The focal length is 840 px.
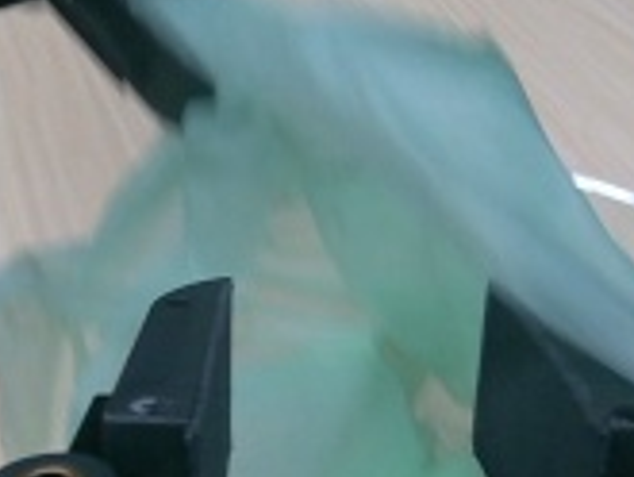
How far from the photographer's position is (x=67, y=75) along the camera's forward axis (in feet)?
1.547

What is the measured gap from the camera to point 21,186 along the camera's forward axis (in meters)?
0.417

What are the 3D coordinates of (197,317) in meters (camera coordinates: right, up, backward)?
(-0.014, -0.009, -0.094)

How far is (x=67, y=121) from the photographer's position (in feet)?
1.469

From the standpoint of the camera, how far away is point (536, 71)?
486 mm

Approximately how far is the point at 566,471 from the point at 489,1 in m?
0.484

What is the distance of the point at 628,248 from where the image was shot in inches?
16.01

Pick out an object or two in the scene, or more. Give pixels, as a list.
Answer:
- bag (386, 398)

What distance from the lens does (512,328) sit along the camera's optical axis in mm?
96

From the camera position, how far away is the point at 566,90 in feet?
1.568

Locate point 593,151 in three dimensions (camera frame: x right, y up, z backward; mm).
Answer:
(144, 45, -448)

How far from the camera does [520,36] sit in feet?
1.661
